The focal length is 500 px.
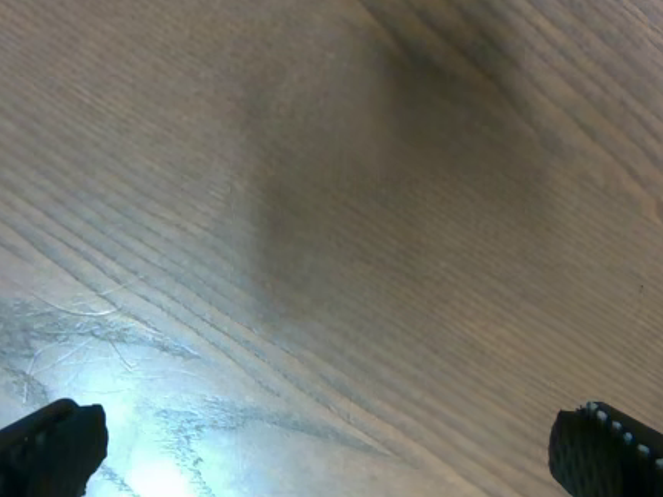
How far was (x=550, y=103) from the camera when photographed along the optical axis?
269mm

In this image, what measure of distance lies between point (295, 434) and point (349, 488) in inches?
1.55

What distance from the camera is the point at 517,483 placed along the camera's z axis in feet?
0.858

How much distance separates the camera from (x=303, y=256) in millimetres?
245

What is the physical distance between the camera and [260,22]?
24.3cm

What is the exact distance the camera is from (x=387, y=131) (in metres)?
0.253

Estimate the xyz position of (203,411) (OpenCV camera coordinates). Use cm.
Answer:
(-6.1, 7.8, 23.7)

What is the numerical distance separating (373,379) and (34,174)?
0.187 m

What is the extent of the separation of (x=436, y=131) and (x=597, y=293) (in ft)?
0.413

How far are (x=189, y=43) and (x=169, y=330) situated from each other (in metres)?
0.137

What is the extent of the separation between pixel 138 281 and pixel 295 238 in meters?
0.076

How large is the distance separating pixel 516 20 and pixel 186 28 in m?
0.171

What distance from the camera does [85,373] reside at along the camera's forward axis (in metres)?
0.228

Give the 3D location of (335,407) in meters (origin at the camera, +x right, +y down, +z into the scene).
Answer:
(0.002, 0.079, 0.247)

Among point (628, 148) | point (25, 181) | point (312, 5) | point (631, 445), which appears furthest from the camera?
point (628, 148)

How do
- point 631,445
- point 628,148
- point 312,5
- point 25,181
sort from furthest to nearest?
point 628,148 → point 312,5 → point 25,181 → point 631,445

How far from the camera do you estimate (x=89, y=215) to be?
22.9 cm

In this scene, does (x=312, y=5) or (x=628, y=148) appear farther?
(x=628, y=148)

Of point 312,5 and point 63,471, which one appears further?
point 312,5

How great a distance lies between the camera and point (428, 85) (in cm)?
25.7

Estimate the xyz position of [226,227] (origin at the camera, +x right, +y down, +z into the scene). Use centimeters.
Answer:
(-5.0, -1.0, 23.9)

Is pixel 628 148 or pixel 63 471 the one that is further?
pixel 628 148

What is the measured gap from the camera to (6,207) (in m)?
0.224
